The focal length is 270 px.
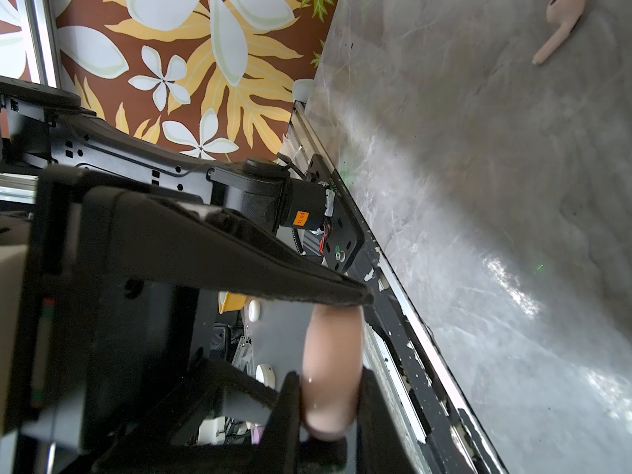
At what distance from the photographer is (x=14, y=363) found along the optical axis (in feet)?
0.252

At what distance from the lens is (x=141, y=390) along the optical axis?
3.84 inches

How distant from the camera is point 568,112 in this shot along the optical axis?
0.141 m

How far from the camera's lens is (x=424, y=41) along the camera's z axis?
0.246 metres

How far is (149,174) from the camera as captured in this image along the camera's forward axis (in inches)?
12.30

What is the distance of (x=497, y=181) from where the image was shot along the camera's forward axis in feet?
0.566

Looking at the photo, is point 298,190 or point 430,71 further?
point 298,190

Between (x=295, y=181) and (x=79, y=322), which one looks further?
(x=295, y=181)

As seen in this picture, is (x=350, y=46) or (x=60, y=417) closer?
(x=60, y=417)

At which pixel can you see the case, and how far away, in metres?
[331,369], 0.083 metres

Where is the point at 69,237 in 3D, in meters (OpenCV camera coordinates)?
(-0.072, 0.000, 0.080)

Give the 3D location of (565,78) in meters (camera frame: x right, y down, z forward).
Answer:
(0.138, -0.082, 0.144)

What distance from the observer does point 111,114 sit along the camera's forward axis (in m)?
0.497

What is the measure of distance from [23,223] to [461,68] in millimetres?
281

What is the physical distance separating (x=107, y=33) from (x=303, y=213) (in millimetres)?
427

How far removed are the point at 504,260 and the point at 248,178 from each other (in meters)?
0.249

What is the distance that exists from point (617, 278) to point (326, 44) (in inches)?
19.14

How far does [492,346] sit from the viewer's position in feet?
0.543
